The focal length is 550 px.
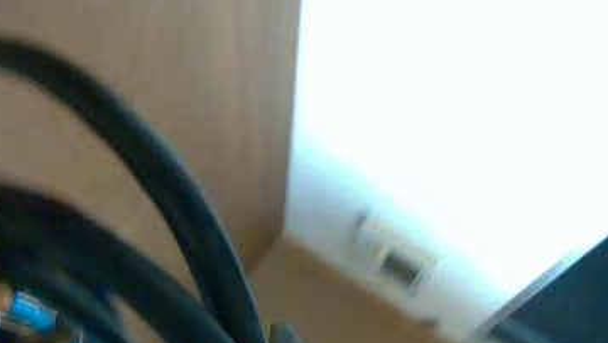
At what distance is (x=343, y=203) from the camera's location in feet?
2.79

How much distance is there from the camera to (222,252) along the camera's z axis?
0.262 ft

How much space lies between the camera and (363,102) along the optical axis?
0.65 metres

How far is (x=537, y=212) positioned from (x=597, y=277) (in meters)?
0.12

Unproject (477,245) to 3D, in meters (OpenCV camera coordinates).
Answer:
(0.222, 0.095, 0.731)

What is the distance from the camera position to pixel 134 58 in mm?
388

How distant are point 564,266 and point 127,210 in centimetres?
49.9

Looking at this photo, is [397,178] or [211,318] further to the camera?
[397,178]

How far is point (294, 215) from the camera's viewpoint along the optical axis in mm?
979

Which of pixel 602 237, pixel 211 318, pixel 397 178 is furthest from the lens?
pixel 397 178

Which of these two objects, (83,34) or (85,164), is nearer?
(83,34)

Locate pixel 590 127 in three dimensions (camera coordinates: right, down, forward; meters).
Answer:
(0.250, -0.039, 0.499)

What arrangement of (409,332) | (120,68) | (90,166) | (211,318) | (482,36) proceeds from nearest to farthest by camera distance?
(211,318), (120,68), (90,166), (482,36), (409,332)

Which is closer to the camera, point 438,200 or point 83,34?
point 83,34

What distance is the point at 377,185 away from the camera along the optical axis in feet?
2.50

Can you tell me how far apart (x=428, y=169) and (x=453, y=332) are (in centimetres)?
39.6

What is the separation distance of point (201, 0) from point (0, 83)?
17.9cm

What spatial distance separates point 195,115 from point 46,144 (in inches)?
7.03

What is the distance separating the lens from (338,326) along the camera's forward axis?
0.97 metres

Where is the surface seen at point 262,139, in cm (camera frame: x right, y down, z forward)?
(-5.4, -4.1, 70.1)

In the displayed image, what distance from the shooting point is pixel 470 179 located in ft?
2.11

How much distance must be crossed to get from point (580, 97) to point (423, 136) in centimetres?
18.4

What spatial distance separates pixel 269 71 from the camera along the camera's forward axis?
605 mm
